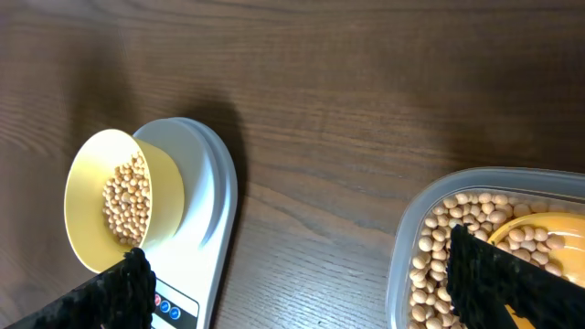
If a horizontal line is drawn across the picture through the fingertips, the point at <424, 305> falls below it.
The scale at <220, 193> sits 18 centimeters from the gripper's fingertips.
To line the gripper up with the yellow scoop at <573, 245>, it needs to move 13 centimeters right.
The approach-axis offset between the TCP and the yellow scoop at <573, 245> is 4 centimeters.
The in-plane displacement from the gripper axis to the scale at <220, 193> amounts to 6 centimeters left and 6 centimeters down.
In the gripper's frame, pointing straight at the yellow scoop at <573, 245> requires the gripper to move down.
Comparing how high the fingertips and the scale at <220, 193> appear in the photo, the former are lower.
